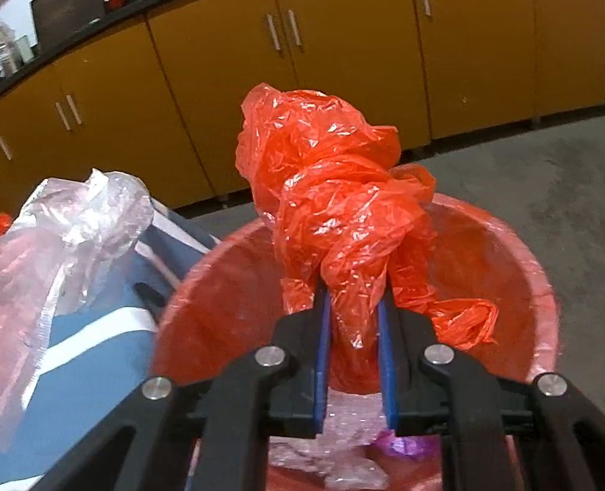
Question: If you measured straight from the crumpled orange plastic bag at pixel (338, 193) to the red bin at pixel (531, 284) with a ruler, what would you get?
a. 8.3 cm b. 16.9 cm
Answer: b. 16.9 cm

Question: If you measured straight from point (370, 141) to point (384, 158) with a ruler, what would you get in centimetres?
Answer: 0.8 cm.

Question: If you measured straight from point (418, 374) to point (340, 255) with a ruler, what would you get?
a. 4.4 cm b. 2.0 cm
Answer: a. 4.4 cm

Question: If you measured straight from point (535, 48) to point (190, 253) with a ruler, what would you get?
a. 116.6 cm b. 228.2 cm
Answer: a. 116.6 cm

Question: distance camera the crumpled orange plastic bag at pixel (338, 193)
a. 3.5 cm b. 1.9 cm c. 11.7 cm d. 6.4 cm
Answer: c. 11.7 cm

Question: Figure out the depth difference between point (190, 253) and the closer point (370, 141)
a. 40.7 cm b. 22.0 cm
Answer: a. 40.7 cm

